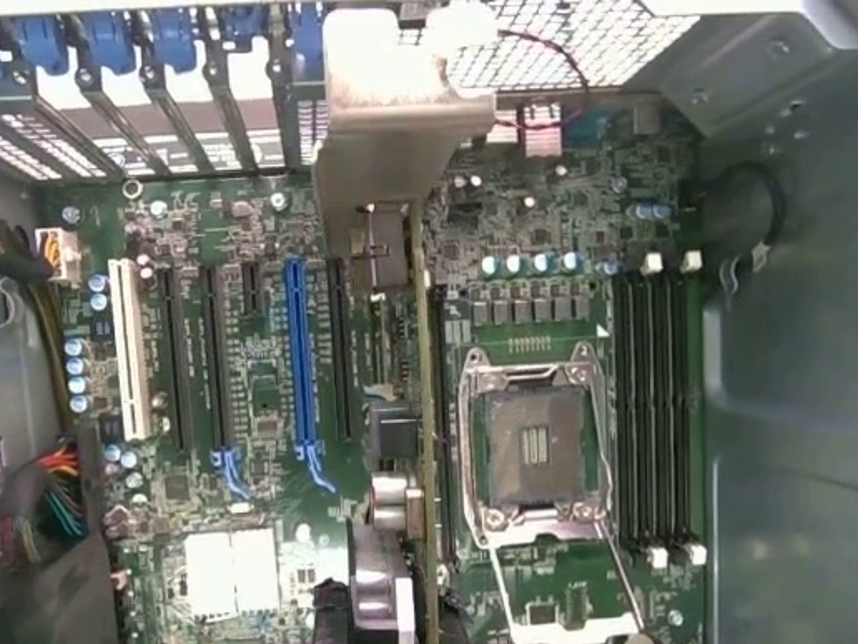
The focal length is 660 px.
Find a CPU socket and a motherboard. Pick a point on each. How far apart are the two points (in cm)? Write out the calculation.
CPU socket: pixel (537, 478), depth ≈ 33.5 cm
Motherboard: pixel (238, 365), depth ≈ 32.5 cm
Difference in the image plane ≈ 16.2 cm
Depth difference = 33.5 - 32.5 = 1.0 cm
Distance = √(difference in the image plane² + depth difference²) = √(16.2² + 1.0²) = 16.2 cm
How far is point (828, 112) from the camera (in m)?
0.237
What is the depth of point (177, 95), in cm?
21.8
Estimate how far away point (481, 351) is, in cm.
33.0
